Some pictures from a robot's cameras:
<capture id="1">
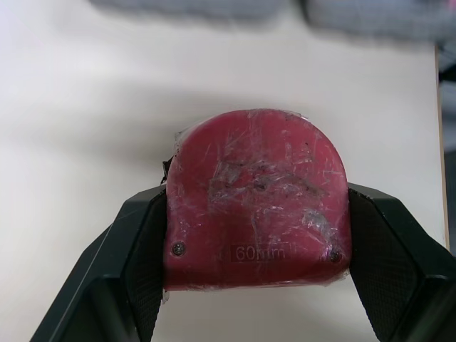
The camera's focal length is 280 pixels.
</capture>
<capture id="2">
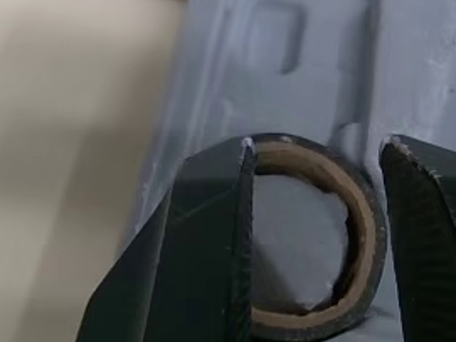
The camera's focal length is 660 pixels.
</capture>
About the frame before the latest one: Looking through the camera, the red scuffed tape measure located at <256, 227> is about 3.1 inches away.
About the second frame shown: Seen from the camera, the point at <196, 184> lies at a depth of 3.1 inches.
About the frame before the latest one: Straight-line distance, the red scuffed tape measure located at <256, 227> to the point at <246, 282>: 0.6 inches.
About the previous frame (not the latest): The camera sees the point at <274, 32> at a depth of 5.9 inches.
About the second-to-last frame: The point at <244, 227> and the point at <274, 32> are 4.6 inches apart.
